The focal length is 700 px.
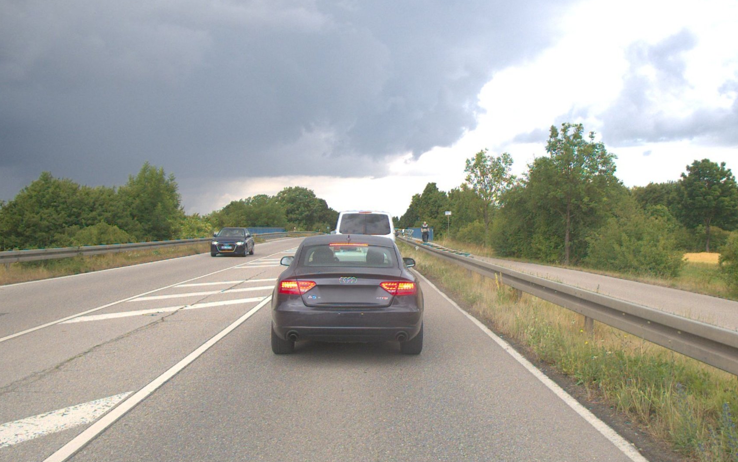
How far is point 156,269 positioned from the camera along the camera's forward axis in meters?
24.9

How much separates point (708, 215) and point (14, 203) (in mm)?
62256

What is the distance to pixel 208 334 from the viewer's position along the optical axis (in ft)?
32.6

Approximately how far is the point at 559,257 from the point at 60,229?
27520mm

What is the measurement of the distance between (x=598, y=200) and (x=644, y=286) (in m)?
12.5

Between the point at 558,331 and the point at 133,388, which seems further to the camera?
the point at 558,331

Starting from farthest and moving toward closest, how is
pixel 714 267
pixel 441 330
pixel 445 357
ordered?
pixel 714 267 > pixel 441 330 > pixel 445 357

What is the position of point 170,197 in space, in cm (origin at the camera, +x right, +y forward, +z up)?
(-1272, 4535, 205)

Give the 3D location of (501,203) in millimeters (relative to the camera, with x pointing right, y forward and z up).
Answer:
(6791, 35791, 1337)

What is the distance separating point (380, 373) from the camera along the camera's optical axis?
7404 mm

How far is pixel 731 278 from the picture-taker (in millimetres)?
19808

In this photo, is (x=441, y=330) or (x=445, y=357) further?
(x=441, y=330)

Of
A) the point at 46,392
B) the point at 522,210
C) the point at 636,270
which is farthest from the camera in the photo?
the point at 522,210

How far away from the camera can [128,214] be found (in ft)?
139

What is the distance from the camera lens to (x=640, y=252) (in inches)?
973

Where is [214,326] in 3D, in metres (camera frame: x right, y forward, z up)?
(-2.35, 10.74, -1.39)

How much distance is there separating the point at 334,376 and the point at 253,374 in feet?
2.72

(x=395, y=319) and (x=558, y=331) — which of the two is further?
(x=558, y=331)

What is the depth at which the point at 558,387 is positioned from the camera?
6.79m

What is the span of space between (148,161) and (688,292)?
35.7m

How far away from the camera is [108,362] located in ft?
26.0

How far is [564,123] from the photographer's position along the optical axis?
3057cm

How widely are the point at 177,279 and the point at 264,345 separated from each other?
37.8ft
